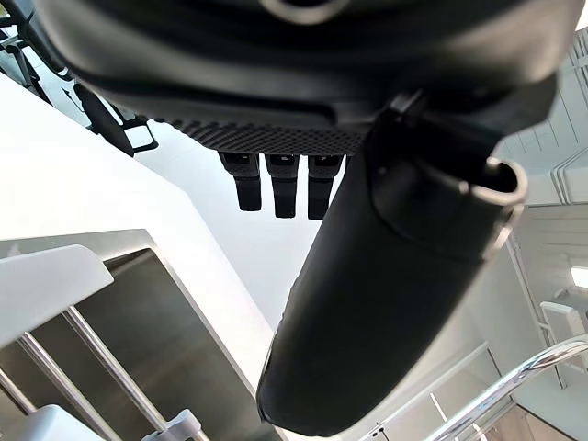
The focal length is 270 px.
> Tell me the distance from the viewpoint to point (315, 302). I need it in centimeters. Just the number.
6.2
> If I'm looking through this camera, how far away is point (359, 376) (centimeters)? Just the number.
6.7
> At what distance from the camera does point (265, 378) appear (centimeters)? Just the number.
8.7
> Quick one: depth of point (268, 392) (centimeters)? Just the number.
8.5
